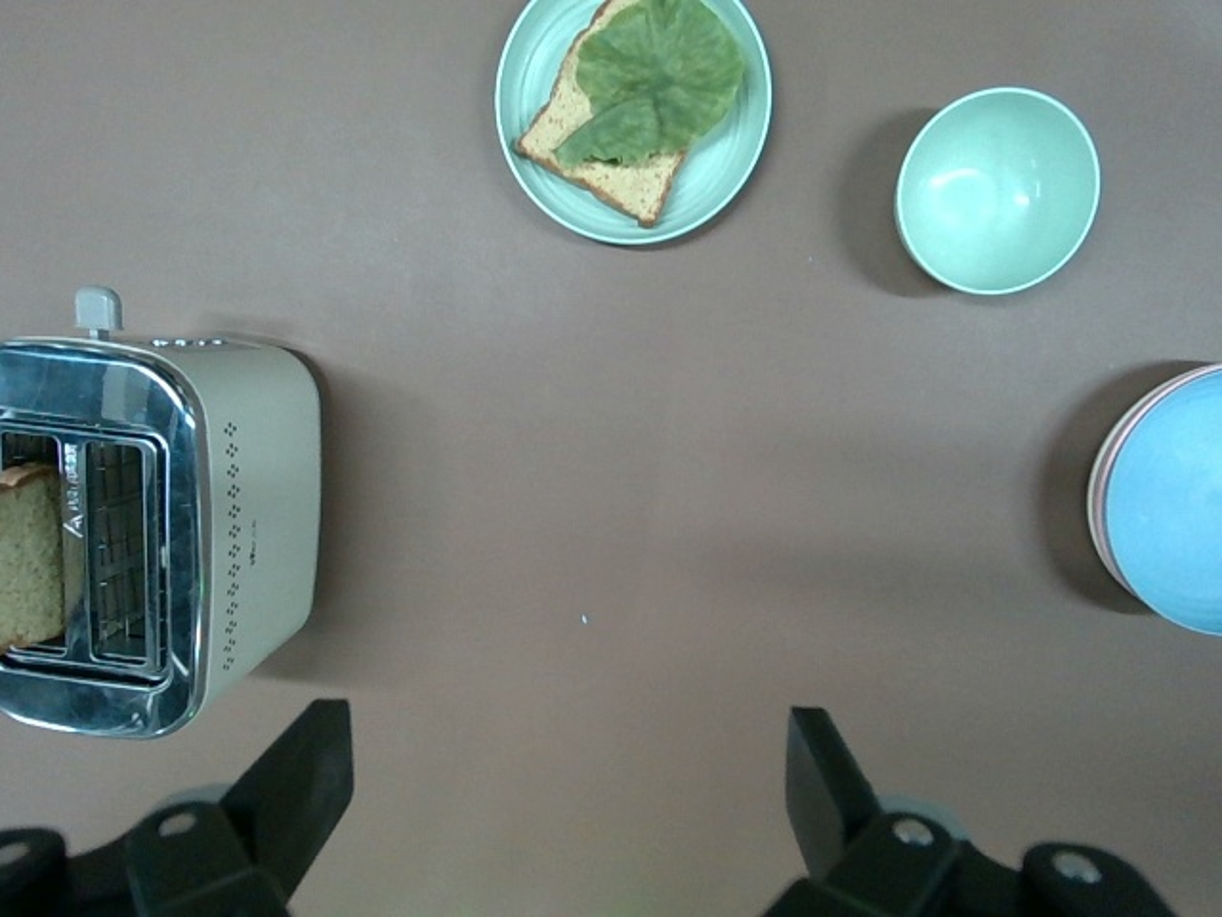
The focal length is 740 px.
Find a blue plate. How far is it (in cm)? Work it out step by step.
Position in the image: (1184, 501)
Edge pixels: (1154, 390), (1154, 610)
Apparent span = 610 − 390 = 220 px
True span ≈ 16.5 cm
Depth = focal length × true span / apparent span = 740 × 16.5 / 220 = 55.5 cm
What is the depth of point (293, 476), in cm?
54.7
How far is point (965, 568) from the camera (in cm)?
59.5
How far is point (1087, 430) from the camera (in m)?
0.571
